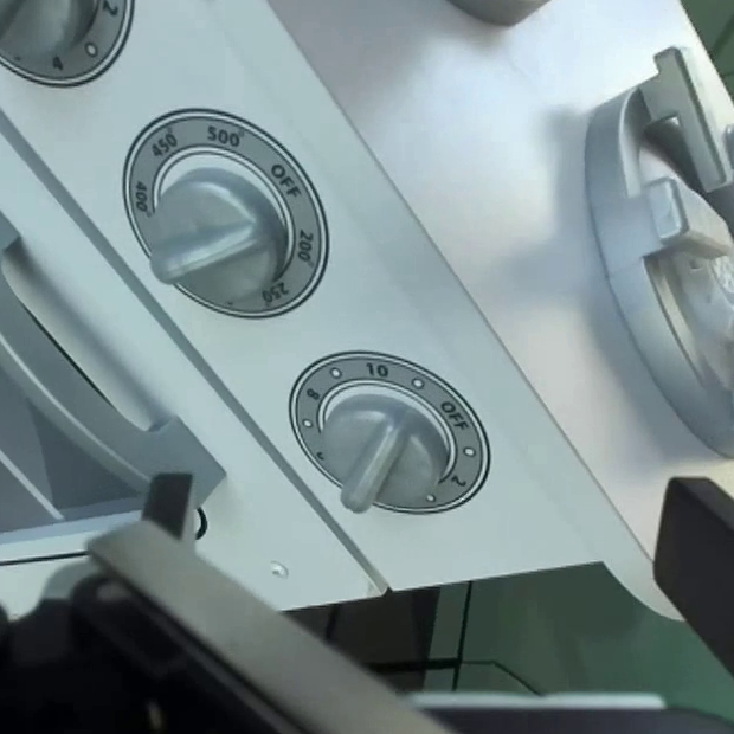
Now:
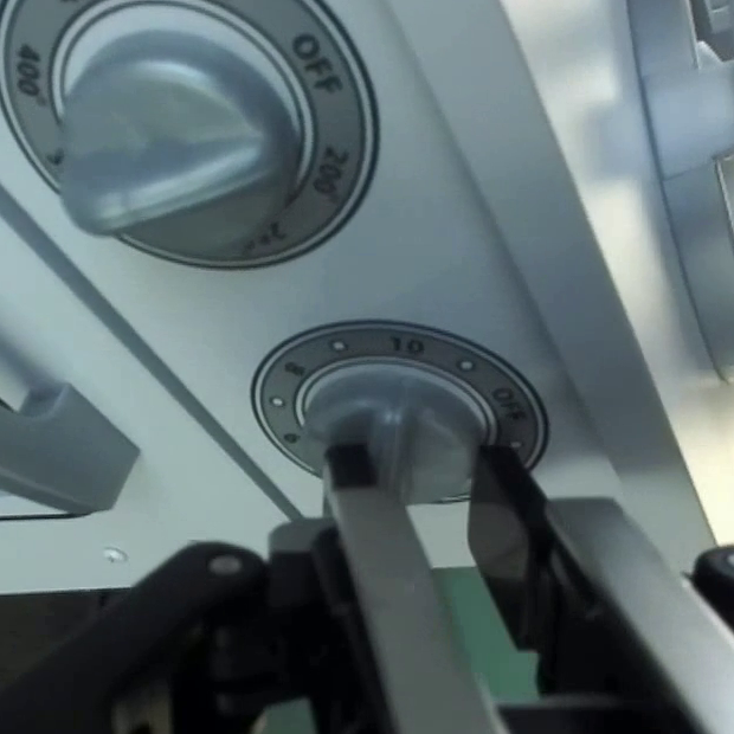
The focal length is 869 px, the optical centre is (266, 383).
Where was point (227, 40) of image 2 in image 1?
[237, 170]
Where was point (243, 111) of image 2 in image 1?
[244, 207]
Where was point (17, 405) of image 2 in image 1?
[144, 429]
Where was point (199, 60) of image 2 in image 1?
[222, 181]
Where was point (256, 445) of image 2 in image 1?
[300, 464]
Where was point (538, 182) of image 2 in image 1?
[410, 240]
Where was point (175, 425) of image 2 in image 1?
[245, 448]
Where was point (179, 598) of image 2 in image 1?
on the gripper
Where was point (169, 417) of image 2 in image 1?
[240, 440]
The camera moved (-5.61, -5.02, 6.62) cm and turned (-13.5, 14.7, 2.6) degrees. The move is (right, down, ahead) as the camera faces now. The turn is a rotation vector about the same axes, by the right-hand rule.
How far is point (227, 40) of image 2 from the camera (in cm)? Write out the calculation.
In image 1: (237, 170)
Lens distortion: small
Corrected for the turn = (237, 170) rotated by (13.5, -14.7, -2.6) degrees = (-25, -75)
Parallax in x = -25 - 227 = -252 px
Pixels from centre = -25 - 266 = -291 px
Depth = (focal length * move right - pixels from centre * move ahead) / parallax = (869 * (-5.61) - (-291) * 6.62) / (-252) = (-4875.09 - (-1926.42)) / (-252) = -2948.67 / (-252) = 11.7 cm
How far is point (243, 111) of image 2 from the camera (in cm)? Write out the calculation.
In image 1: (244, 207)
Lens distortion: small
Corrected for the turn = (244, 207) rotated by (13.5, -14.7, -2.6) degrees = (-13, -29)
Parallax in x = -13 - 243 = -256 px
Pixels from centre = -13 - 266 = -279 px
Depth = (focal length * move right - pixels from centre * move ahead) / parallax = (869 * (-5.61) - (-279) * 6.62) / (-256) = (-4875.09 - (-1846.98)) / (-256) = -3028.11 / (-256) = 11.8 cm
